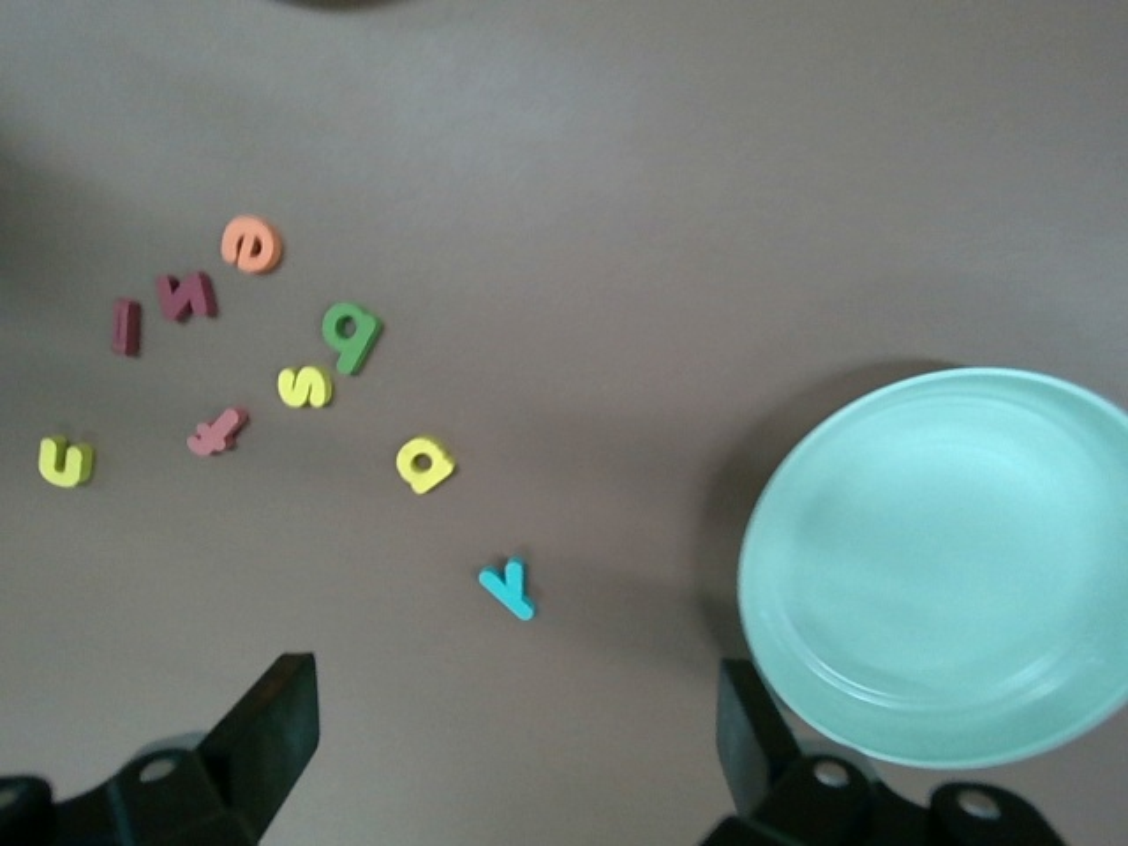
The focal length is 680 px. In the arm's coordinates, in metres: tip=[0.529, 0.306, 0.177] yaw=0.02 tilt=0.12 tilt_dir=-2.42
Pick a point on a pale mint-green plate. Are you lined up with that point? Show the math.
Pale mint-green plate: at (935, 556)
Going straight down, the gripper lands at: (576, 473)
Offset right in the picture ≈ 0.175 m
Offset up in the picture ≈ -0.039 m
Picture right, in the arm's axes = (cos(yaw), sin(yaw)) = (cos(0.02), sin(0.02)) = (1.000, 0.020)
Picture up, in the arm's axes = (-sin(yaw), cos(yaw)) = (-0.020, 1.000)
Move = offset right × picture right + offset up × picture up = 0.175 × (1.000, 0.020) + (-0.039) × (-0.020, 1.000) = (0.176, -0.036) m
Goal = tip + move = (0.529, 0.306) + (0.176, -0.036) = (0.705, 0.270) m
Distance to move = √(0.176² + (-0.036)²) = 0.180 m
Lined up (within 0.02 m)? 0.180 ≥ 0.02, so no
